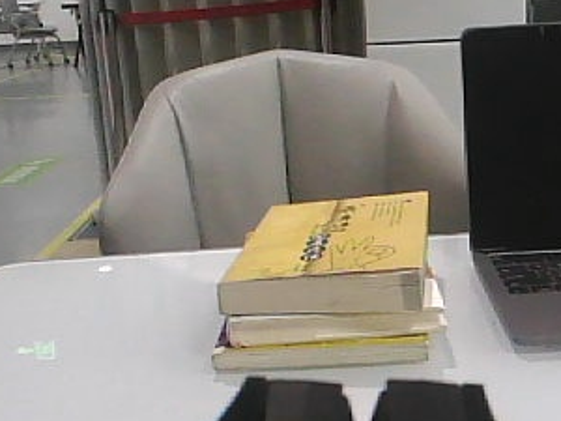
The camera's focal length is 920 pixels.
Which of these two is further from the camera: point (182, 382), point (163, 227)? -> Point (163, 227).
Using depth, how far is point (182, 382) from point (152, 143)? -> 0.520 m.
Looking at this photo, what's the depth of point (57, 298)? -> 0.837 m.
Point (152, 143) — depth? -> 1.117 m.
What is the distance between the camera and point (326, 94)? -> 1.162 m.
